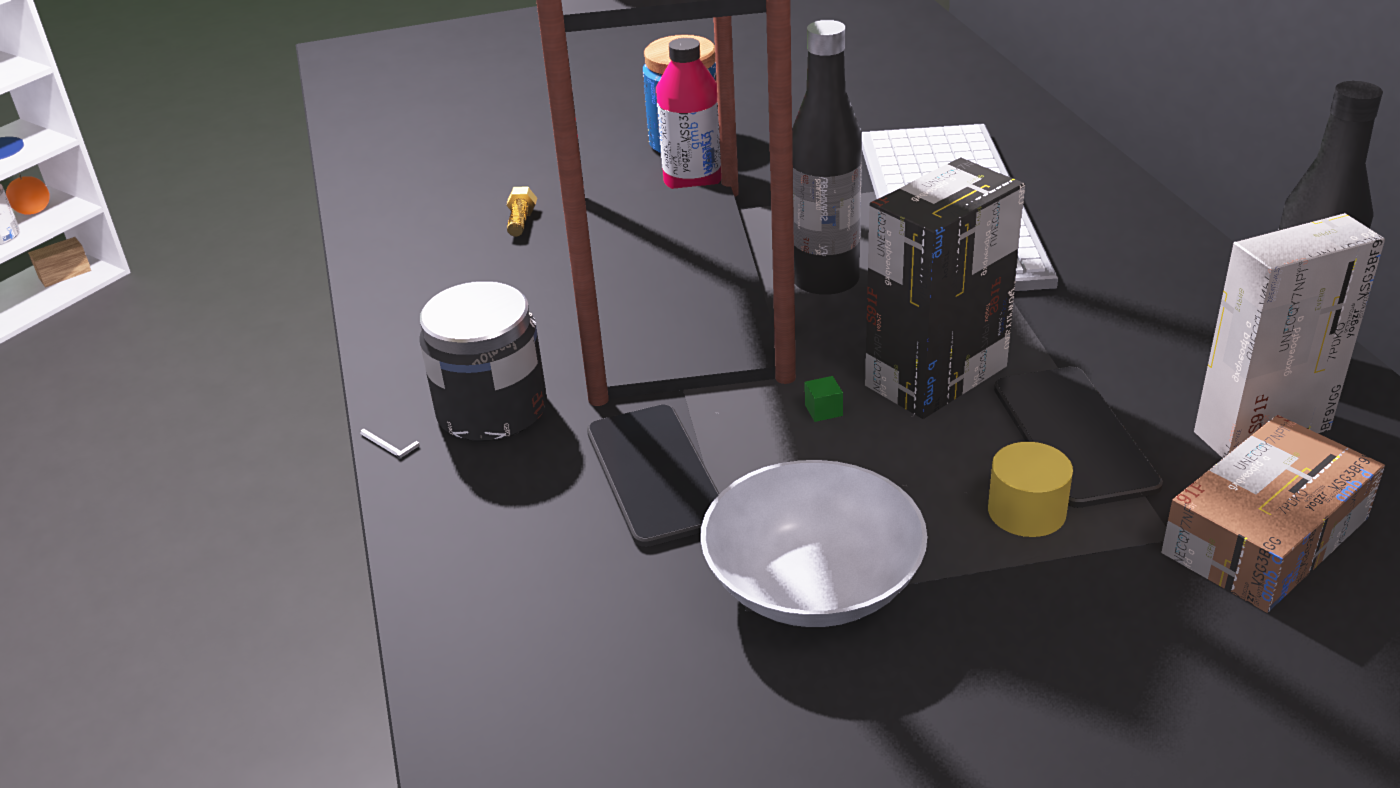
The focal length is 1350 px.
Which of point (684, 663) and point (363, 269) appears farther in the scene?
point (363, 269)

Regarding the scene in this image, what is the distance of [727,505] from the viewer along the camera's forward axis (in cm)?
91.3

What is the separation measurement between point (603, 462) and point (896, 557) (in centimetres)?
23.6

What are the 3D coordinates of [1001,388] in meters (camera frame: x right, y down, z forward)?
(0.234, -0.004, 1.047)

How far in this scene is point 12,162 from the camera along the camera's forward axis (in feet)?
7.893

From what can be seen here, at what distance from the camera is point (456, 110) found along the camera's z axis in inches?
60.27

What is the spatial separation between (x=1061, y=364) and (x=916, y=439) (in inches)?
6.09

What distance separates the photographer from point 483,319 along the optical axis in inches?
39.55

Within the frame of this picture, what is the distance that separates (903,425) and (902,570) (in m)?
0.181

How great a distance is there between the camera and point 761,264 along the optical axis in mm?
1228

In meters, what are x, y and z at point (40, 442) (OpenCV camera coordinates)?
(-1.083, 0.080, 2.220)

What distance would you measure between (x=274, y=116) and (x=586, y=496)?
2.503 m

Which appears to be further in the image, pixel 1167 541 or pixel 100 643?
pixel 100 643

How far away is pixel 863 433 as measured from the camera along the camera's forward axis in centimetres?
102.5

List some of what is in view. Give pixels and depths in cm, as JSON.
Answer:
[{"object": "block", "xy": [823, 398], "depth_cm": 102.8}, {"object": "bottle", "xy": [826, 170], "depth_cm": 111.0}]

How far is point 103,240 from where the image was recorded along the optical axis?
2621mm

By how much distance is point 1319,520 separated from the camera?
0.854 m
